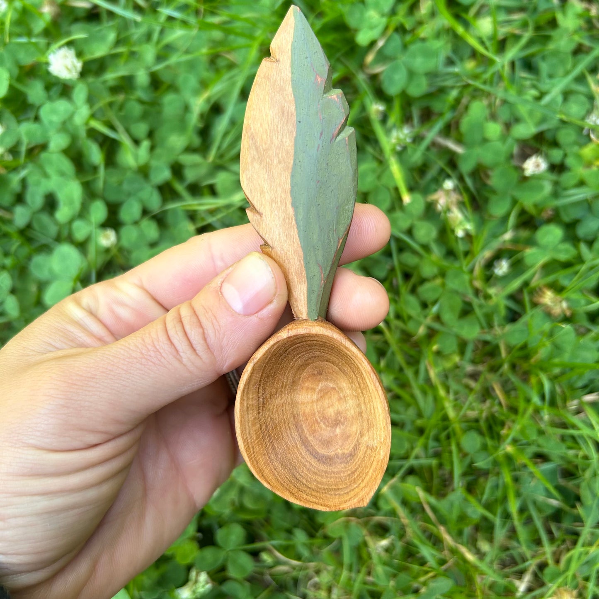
[INFO] the wooden coffee scoop near (306, 239) camera depth: 237 millimetres
[INFO] the wooden coffee scoop near (306, 239) tip-to-tip length: 148 millimetres
